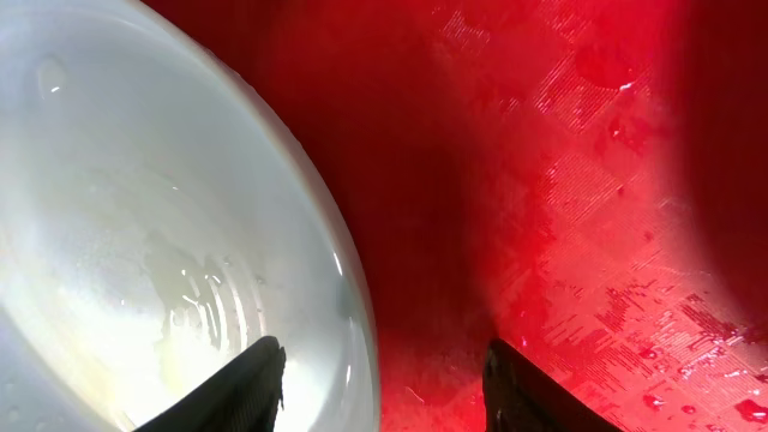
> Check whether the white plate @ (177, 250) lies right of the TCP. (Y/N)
N
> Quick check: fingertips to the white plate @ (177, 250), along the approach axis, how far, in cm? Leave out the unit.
2.5
